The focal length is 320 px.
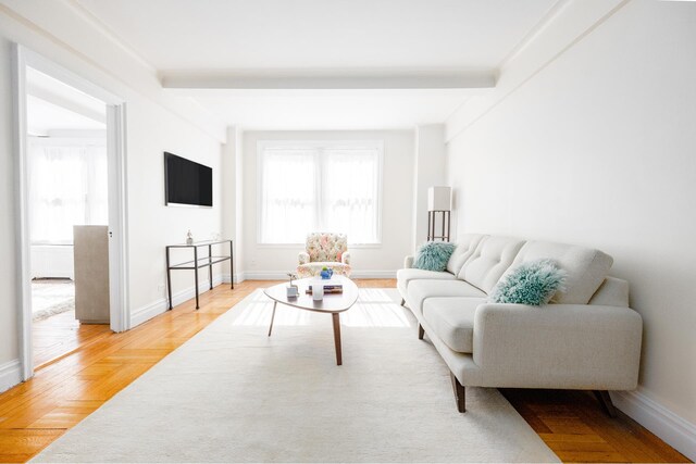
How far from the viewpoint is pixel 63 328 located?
3086 mm

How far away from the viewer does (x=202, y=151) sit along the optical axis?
4.59 m

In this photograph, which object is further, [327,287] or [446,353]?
[327,287]

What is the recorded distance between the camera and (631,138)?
70.4 inches

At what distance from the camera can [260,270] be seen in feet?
18.7

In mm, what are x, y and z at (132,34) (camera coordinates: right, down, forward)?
(-1845, -1692, 2766)

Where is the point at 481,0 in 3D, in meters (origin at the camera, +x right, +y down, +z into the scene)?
(0.95, -1.64, 2.30)

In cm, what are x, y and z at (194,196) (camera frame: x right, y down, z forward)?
(-204, -48, 429)

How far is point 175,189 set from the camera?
3867mm

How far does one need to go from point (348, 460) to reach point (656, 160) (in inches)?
81.9

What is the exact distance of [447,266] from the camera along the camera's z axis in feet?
11.9

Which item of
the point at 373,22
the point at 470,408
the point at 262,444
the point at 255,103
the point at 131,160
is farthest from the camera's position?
the point at 255,103

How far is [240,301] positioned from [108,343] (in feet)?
4.99

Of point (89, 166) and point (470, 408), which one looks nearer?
point (470, 408)

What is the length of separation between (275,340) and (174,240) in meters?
2.04

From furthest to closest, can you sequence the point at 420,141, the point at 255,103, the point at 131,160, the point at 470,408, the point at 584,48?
the point at 420,141, the point at 255,103, the point at 131,160, the point at 584,48, the point at 470,408

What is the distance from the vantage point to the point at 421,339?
2822mm

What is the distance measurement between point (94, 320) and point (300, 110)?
135 inches

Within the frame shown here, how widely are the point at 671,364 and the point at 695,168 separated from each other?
0.93m

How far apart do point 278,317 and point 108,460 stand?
2037 mm

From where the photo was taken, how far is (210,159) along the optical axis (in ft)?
15.8

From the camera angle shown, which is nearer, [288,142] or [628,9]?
[628,9]

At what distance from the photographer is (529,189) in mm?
2834
